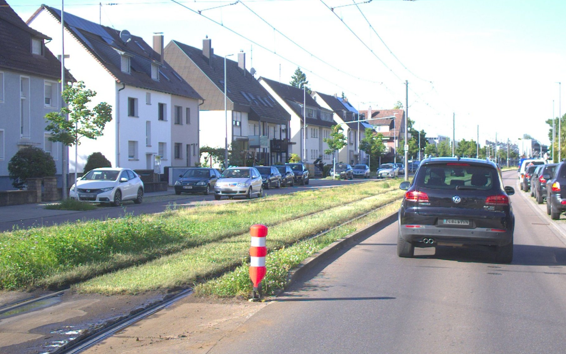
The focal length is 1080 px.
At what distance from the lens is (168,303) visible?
11.5 meters

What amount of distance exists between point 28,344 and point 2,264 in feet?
13.4

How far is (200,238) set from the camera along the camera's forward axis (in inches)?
758

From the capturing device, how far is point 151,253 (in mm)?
16357

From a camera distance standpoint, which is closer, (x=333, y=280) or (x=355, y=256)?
(x=333, y=280)

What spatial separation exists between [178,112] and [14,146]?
27451 mm

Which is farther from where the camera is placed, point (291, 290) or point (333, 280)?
point (333, 280)

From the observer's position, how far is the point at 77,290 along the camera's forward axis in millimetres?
12256

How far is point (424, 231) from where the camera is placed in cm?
1628

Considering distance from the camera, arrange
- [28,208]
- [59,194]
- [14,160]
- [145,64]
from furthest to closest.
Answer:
[145,64] > [14,160] > [59,194] > [28,208]

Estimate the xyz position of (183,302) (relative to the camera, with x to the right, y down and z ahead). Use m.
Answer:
(-1.07, 1.34, 11.54)

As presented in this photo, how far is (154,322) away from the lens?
10.1m

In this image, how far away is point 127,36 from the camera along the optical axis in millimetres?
78940

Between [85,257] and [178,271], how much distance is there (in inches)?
51.6

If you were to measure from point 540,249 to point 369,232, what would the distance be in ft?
11.4

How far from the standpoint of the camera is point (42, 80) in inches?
2210

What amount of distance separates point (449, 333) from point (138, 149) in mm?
62753

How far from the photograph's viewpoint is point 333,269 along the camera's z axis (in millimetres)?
15303

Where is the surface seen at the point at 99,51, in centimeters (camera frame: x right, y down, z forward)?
(-1173, -791, 6851)

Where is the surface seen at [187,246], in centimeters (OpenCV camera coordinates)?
(-159, 115, 1795)

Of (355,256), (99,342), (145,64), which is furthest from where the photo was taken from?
(145,64)

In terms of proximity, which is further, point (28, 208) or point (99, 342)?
point (28, 208)

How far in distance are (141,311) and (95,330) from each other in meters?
1.02
